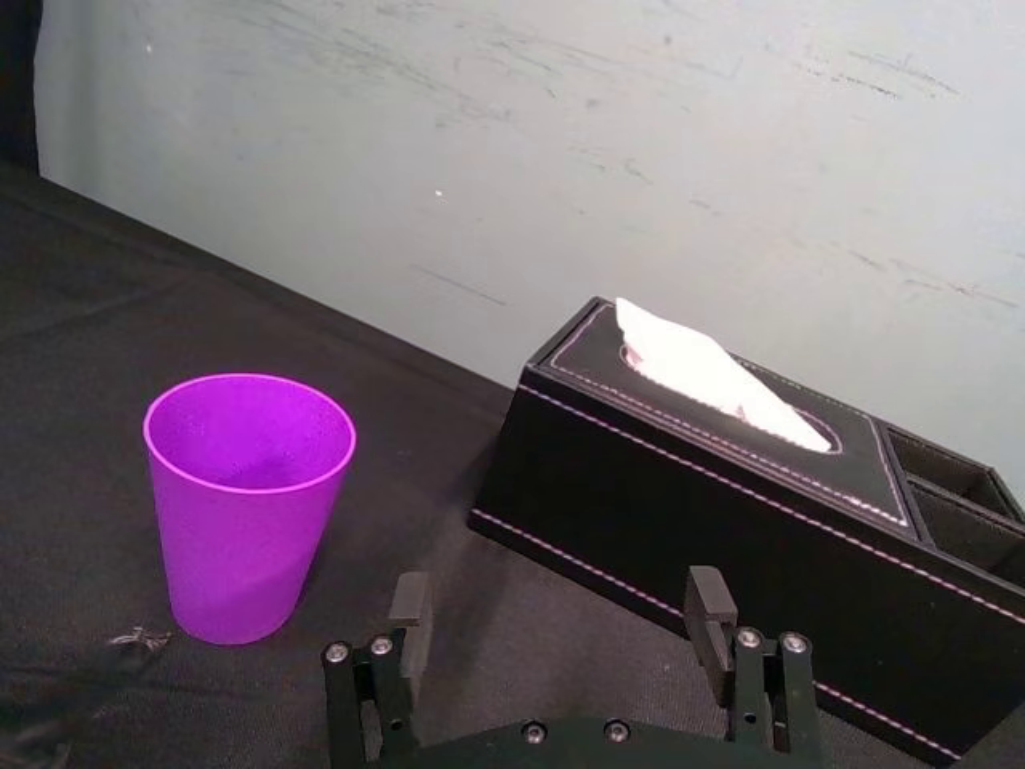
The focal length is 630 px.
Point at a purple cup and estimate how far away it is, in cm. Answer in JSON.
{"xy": [249, 505], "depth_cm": 18.0}
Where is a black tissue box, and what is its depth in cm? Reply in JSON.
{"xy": [721, 499], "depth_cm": 26.0}
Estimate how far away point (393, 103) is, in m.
0.663
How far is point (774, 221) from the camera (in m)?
0.582
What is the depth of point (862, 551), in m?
0.247
